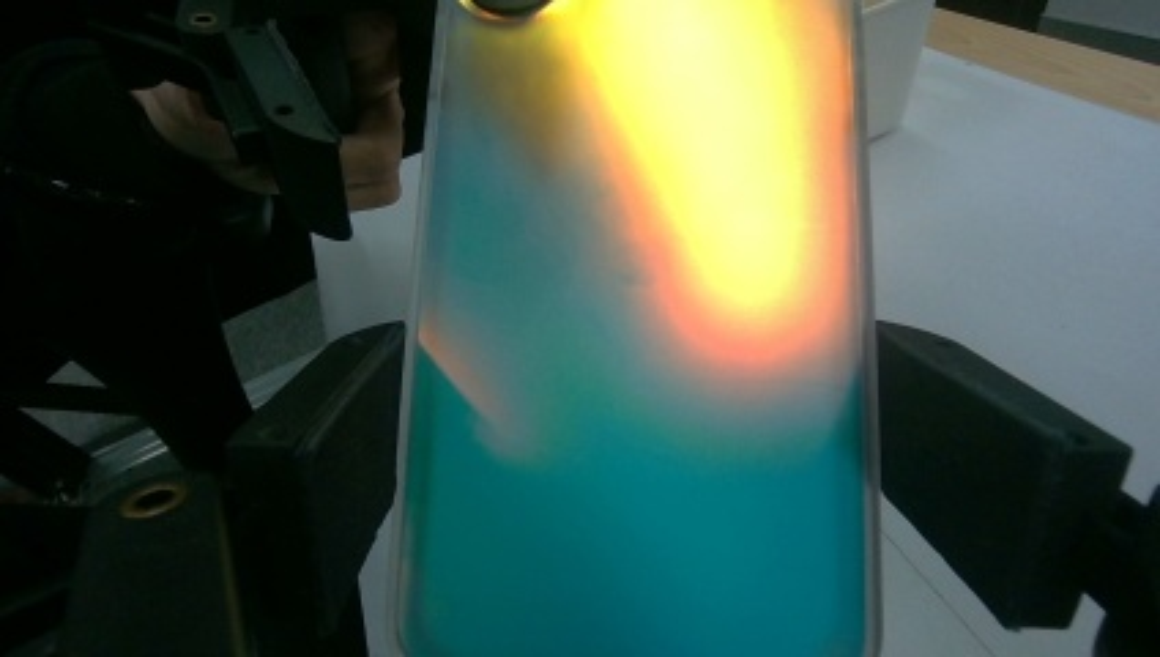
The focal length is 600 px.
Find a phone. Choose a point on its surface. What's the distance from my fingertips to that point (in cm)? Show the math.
Where the fingertips would meet: at (626, 362), depth: about 11.2 cm
Phone: at (638, 505), depth: about 7.8 cm
Ahead = object depth - fingertip depth = 7.8 - 11.2 = -3.4 cm
Right of the fingertips: about -0.1 cm
Down from the fingertips: about 1.7 cm
Straight-line distance = sqrt(ahead^2 + right^2 + down^2) = sqrt((-3.4)^2 + (-0.1)^2 + 1.7^2) = 3.8 cm
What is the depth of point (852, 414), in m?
0.079
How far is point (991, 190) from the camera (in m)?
0.345
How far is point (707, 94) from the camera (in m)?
0.089
